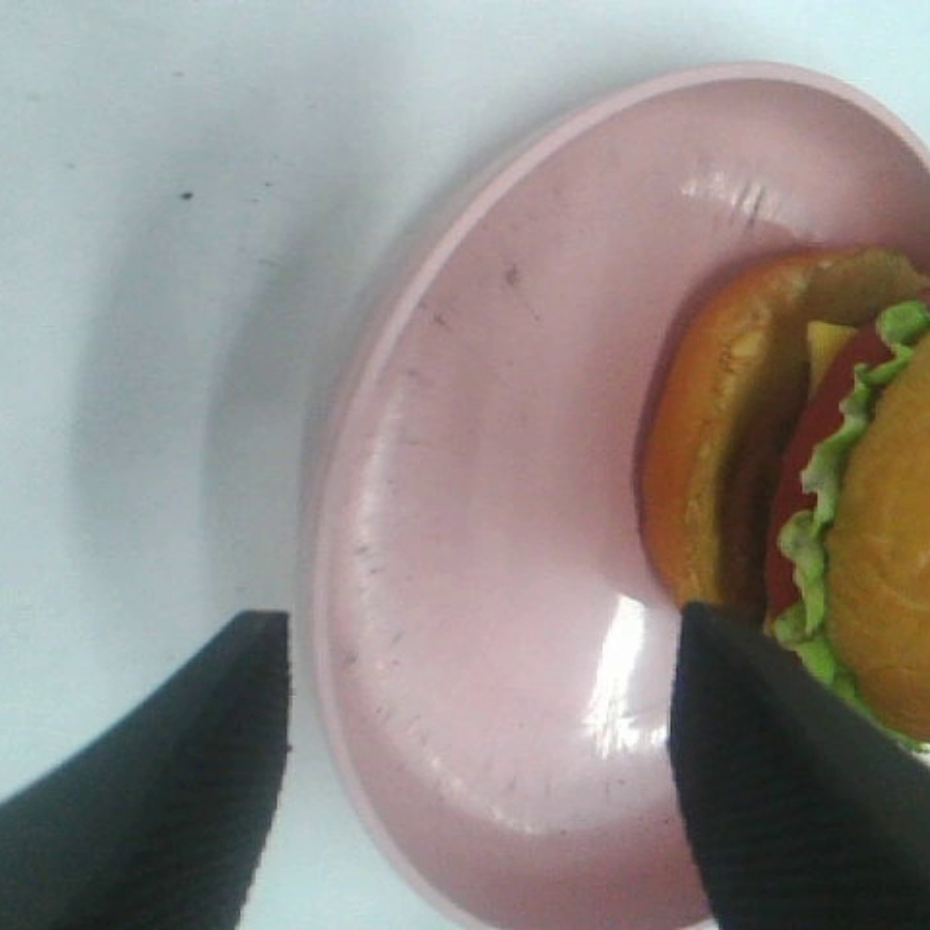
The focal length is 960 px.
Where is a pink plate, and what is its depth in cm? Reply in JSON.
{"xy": [485, 582], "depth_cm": 22.0}
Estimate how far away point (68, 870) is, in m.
0.065
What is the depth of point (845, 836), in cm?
7.4
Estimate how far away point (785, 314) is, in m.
0.212
